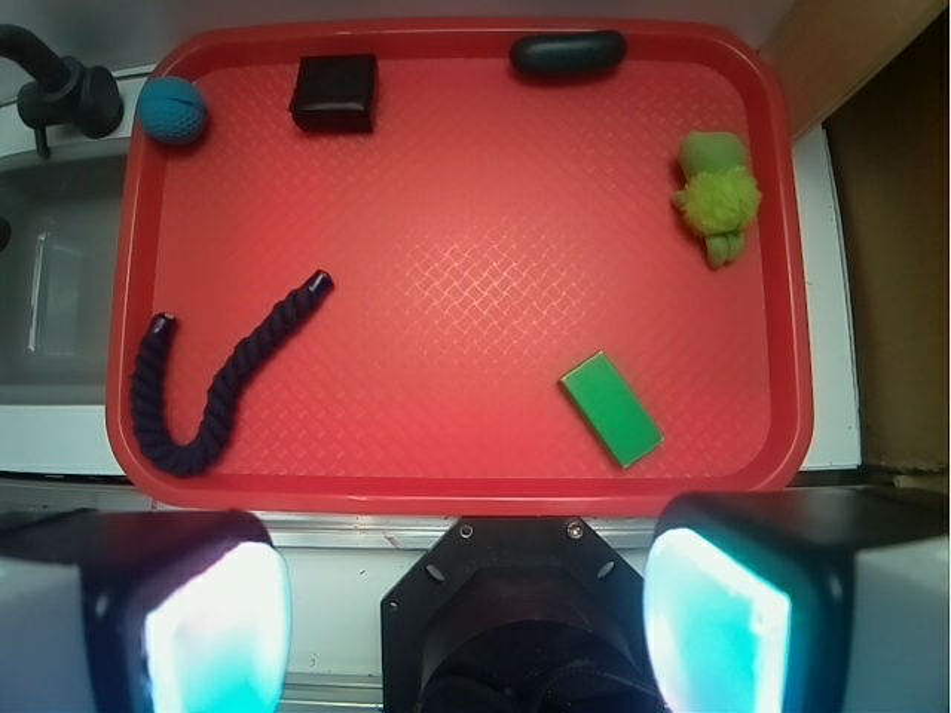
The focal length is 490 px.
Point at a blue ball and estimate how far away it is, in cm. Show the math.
Position in the image: (173, 115)
Opposite edges: (137, 111), (205, 111)
Span in the image = 205 - 137 = 68 px
Real span ~ 4.1 cm
Distance from the camera = focal length * real span / span in the image = 490 * 4.1 / 68 = 29.5 cm
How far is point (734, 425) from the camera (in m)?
0.284
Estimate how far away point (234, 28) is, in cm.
30.2
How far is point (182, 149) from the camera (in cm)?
31.2
